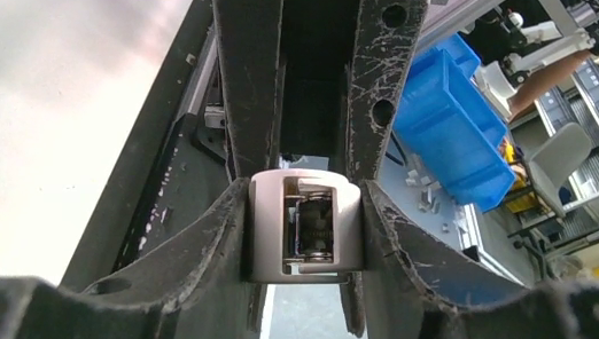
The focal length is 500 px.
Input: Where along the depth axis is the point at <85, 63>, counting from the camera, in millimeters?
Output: approx. 405 millimeters
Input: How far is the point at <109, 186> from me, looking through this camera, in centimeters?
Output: approx. 37.0 centimeters
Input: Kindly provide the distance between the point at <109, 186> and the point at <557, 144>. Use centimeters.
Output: approx. 361.3 centimeters
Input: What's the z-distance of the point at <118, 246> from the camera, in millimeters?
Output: approx. 356 millimeters
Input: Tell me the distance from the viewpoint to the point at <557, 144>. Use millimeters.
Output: approx. 3407 millimeters
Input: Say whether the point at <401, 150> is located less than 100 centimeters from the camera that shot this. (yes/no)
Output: yes
